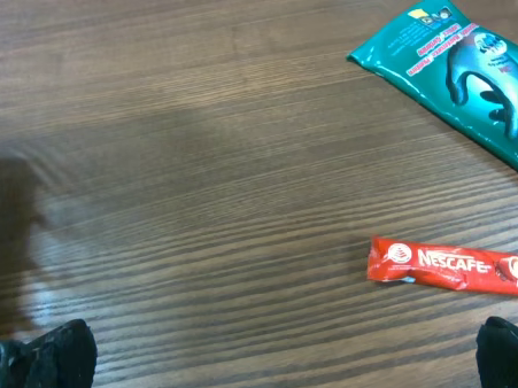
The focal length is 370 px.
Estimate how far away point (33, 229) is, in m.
0.26
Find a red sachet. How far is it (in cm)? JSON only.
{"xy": [441, 265], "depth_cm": 24.6}
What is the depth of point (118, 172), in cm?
28.6
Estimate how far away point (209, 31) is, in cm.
37.1
